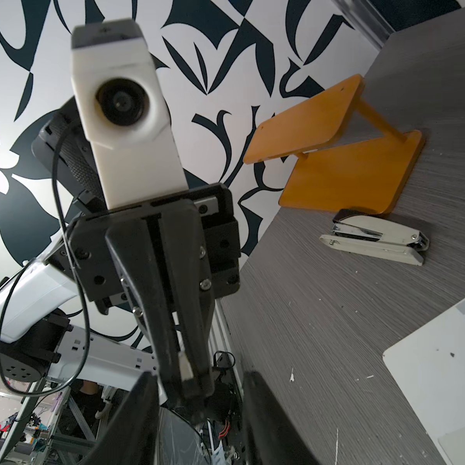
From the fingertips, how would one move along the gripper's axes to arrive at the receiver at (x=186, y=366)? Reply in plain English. Should be 0.7 centimeters to the left, 0.5 centimeters up and 0.2 centimeters forward.
